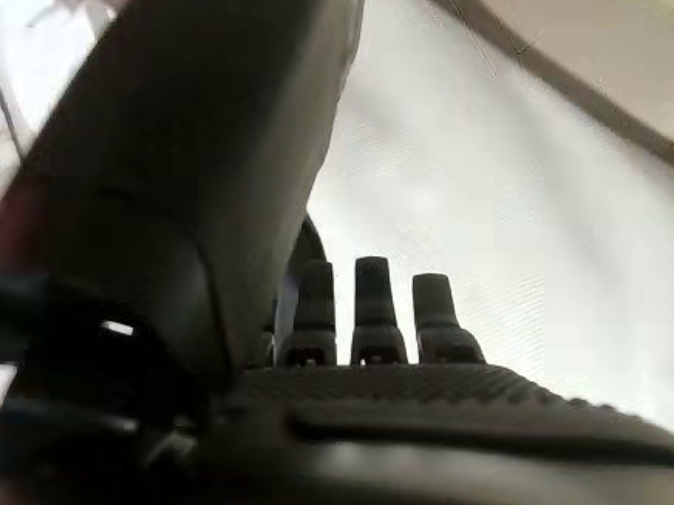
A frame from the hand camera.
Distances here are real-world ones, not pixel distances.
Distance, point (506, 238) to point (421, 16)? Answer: Just about 9.3 in.
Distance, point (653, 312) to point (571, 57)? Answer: Just about 9.4 in.
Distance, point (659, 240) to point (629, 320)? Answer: Just about 2.8 in.
